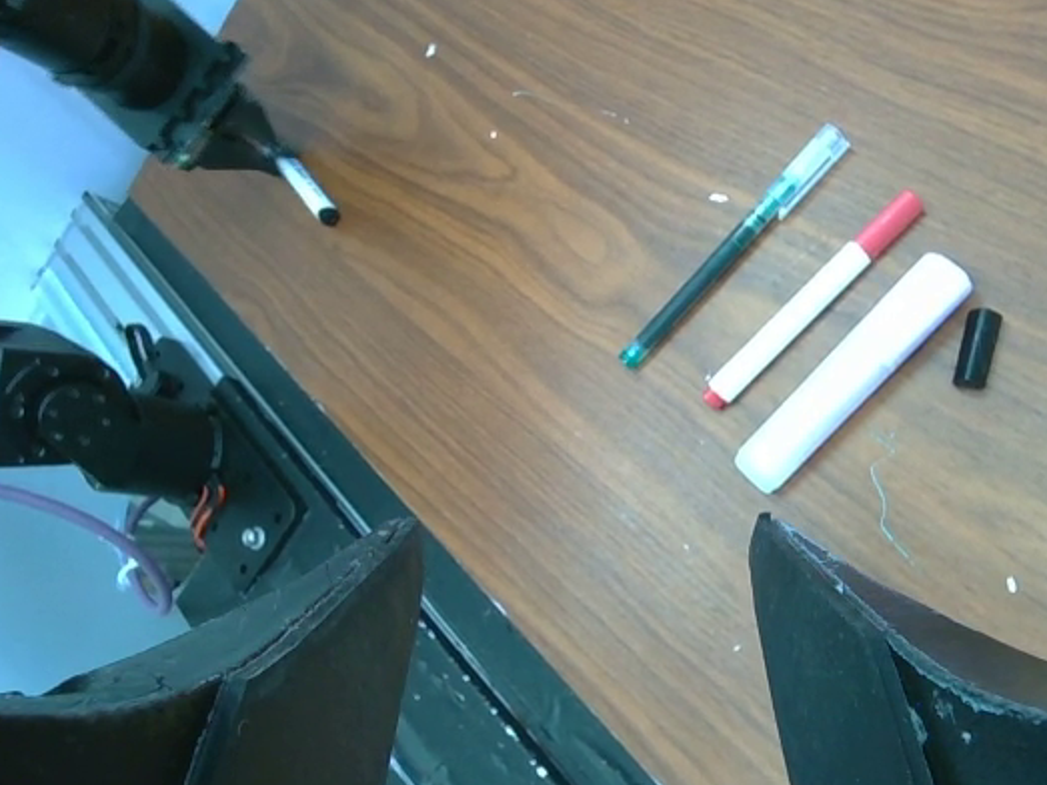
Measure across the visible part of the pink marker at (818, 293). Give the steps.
Physical size ≈ 12.2 cm
Opposite edges: (708, 404), (916, 195)
Size in pixels = √((916 − 708)² + (404 − 195)²) = 295 px
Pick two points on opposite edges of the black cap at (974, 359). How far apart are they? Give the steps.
Physical size ≈ 3.1 cm
Opposite edges: (967, 387), (987, 309)
Size in pixels = √((987 − 967)² + (387 − 309)²) = 81 px
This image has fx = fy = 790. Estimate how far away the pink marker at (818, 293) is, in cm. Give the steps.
Depth = focal length × physical size / size in pixels = 790 × 12.2 / 295 = 32.7 cm
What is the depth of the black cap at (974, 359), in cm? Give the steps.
Depth = focal length × physical size / size in pixels = 790 × 3.1 / 81 = 30.2 cm
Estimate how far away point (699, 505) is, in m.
0.36
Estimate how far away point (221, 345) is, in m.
0.54
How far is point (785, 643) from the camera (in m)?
0.12
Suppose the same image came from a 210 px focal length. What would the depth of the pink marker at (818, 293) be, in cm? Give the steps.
Depth = focal length × physical size / size in pixels = 210 × 12.2 / 295 = 8.7 cm
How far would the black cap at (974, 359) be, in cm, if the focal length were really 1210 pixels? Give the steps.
Depth = focal length × physical size / size in pixels = 1210 × 3.1 / 81 = 46.3 cm
